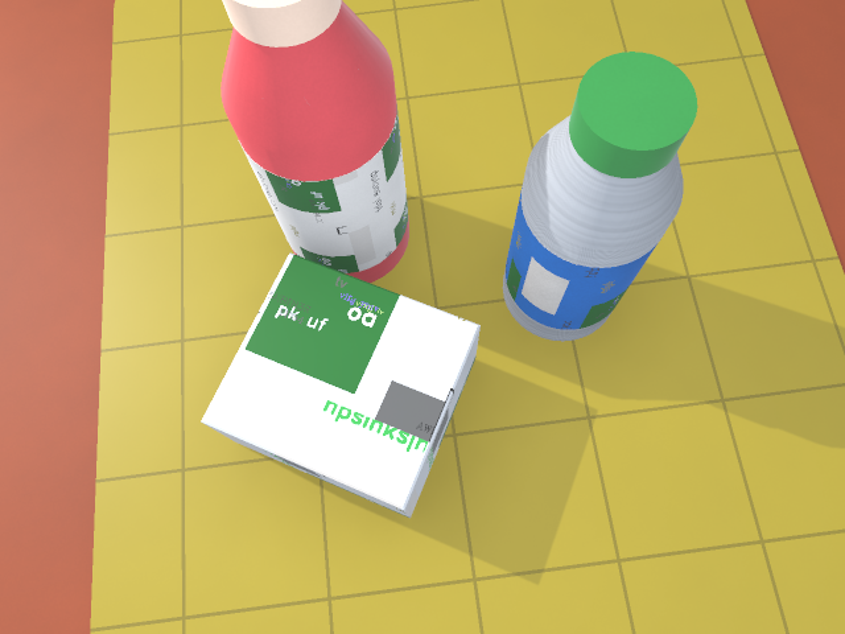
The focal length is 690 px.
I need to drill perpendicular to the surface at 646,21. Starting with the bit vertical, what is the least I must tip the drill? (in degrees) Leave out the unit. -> 0
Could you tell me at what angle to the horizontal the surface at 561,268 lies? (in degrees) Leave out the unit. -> 90
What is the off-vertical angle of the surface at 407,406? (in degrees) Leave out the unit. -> 90
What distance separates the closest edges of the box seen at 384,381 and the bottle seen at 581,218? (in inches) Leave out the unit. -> 0.9
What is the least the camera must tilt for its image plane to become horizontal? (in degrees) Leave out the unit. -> 20
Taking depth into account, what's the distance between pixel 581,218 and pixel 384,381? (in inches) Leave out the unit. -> 3.4
